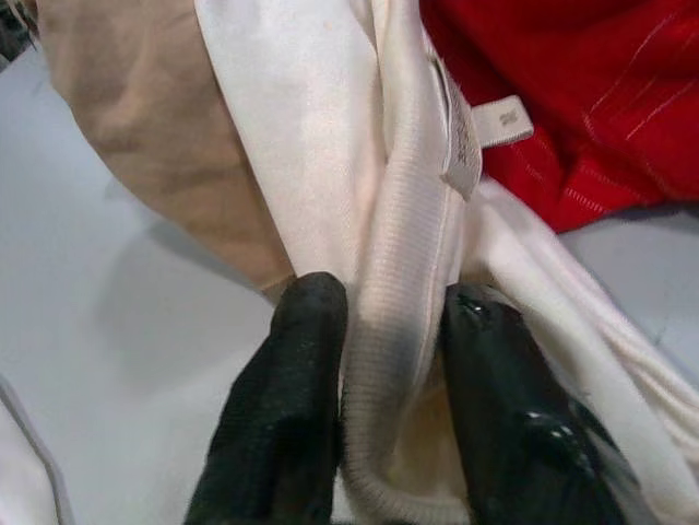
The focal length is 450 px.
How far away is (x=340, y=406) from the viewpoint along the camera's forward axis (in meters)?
0.08

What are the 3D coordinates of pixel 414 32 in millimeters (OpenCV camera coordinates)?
(17, -66, 126)

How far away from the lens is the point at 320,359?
6.8 cm

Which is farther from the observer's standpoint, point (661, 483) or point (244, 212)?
point (244, 212)

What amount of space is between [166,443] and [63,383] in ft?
0.22

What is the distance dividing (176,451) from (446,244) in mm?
114

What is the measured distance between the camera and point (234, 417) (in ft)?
0.20

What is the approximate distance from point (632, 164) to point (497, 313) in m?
0.07

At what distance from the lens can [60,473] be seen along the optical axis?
0.532ft

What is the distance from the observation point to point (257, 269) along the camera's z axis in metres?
0.14

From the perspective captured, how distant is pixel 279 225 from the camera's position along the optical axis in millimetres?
123

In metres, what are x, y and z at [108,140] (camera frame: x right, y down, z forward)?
(-0.077, -0.039, 0.138)

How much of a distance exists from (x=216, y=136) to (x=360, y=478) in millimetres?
101

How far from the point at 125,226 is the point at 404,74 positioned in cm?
16.7

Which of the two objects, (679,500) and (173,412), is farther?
(173,412)

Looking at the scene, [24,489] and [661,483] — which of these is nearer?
[661,483]

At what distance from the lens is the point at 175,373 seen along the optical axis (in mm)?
164

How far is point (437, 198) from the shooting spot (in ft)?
0.34

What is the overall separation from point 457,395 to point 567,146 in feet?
0.29

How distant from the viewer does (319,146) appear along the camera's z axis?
121 mm

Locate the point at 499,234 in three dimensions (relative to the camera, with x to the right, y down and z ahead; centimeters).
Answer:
(3.6, -0.8, 11.2)
